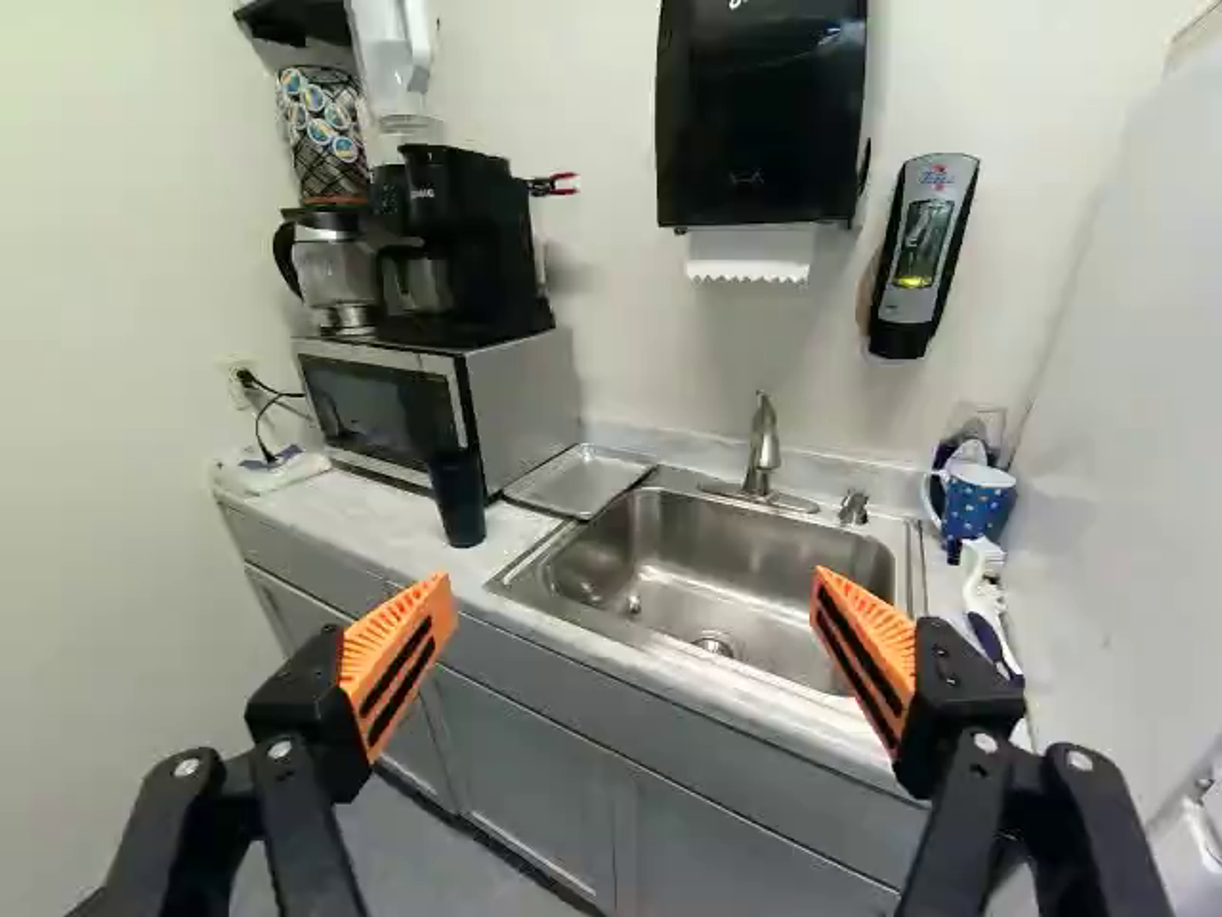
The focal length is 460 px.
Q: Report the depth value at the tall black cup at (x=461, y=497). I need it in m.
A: approximately 0.791m
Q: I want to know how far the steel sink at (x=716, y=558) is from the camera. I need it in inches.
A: approximately 39.9in
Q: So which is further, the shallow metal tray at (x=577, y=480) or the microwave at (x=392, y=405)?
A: the shallow metal tray
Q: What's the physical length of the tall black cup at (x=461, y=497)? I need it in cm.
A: approximately 17.3cm
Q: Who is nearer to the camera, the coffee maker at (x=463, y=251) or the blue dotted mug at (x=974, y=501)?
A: the blue dotted mug
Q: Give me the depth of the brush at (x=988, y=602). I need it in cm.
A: approximately 65.9cm
